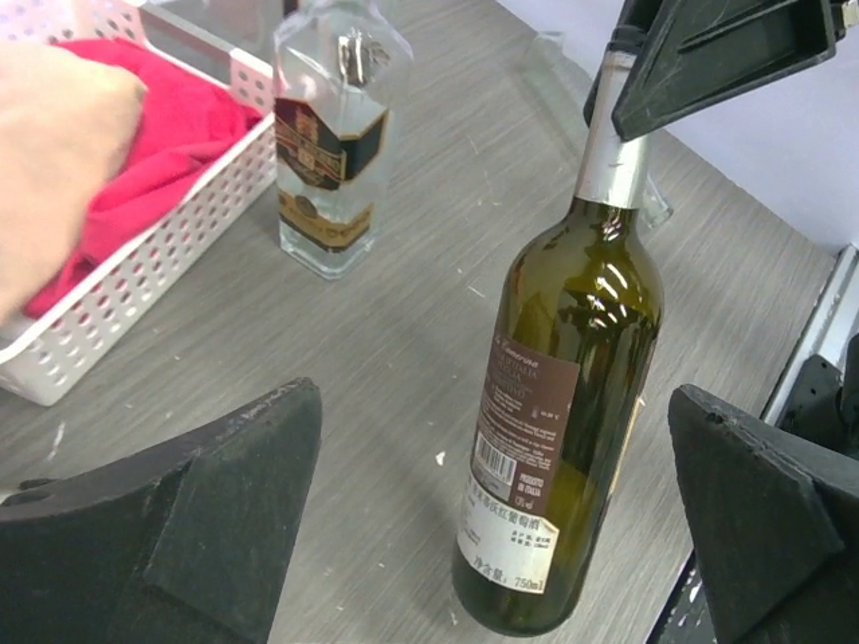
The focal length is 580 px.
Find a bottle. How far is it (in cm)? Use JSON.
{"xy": [342, 54], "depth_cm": 31.7}
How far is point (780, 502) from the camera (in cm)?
8.8
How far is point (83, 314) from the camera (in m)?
0.34
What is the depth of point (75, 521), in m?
0.07
